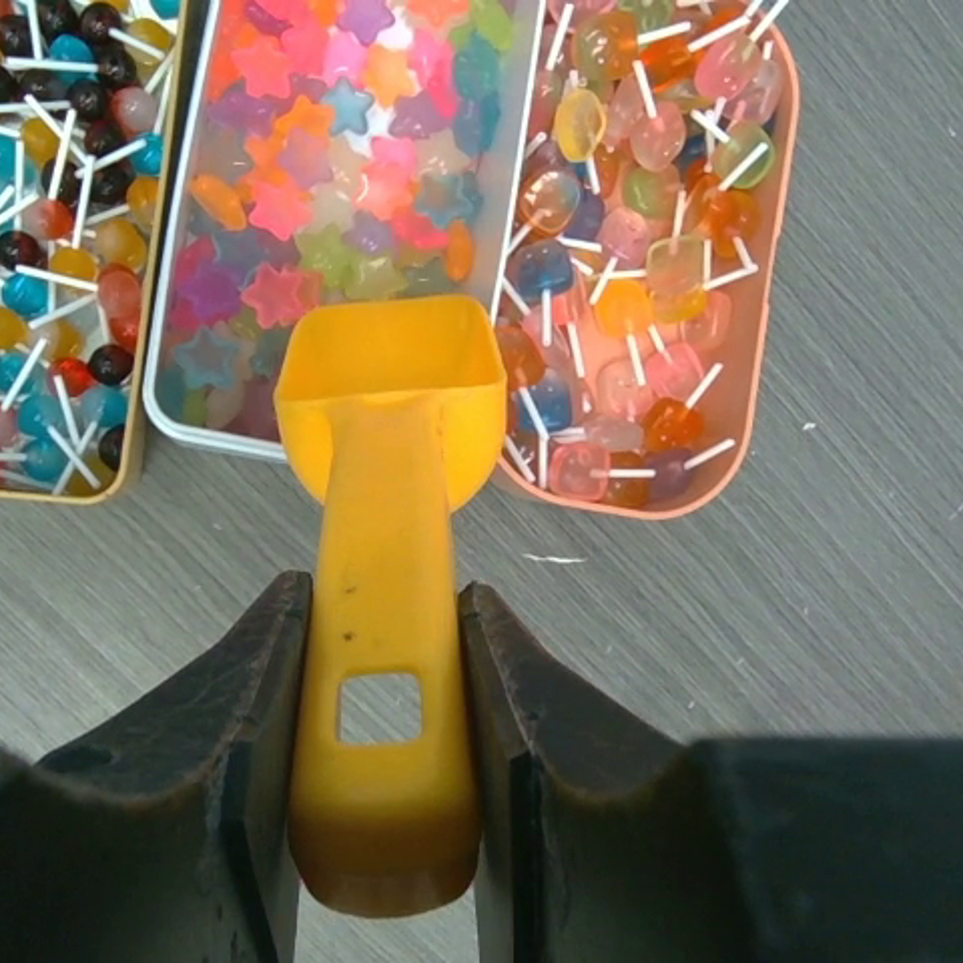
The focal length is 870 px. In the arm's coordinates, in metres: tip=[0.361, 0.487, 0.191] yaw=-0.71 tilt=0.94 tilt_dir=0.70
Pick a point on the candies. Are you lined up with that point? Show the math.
Candies: at (338, 181)
Where the gripper would land if lowered straight down: (386, 597)
Gap right in the picture ≈ 0.014 m (measured in the arm's xy plane; from this camera angle, the point appears left of the landing spot)
Gap up in the picture ≈ 0.136 m
Picture right, in the arm's axes = (cos(yaw), sin(yaw)) = (cos(-0.71), sin(-0.71)) = (0.758, -0.652)
Picture up, in the arm's axes = (-sin(yaw), cos(yaw)) = (0.652, 0.758)
Move = gap right * picture right + gap up * picture up = 0.014 * (0.758, -0.652) + 0.136 * (0.652, 0.758) = (0.099, 0.094) m
Target = tip + move = (0.361, 0.487) + (0.099, 0.094) = (0.460, 0.581) m
Distance to move = sqrt(0.099^2 + 0.094^2) = 0.137 m
Lined up (within 0.02 m)? 0.137 >= 0.02, so no
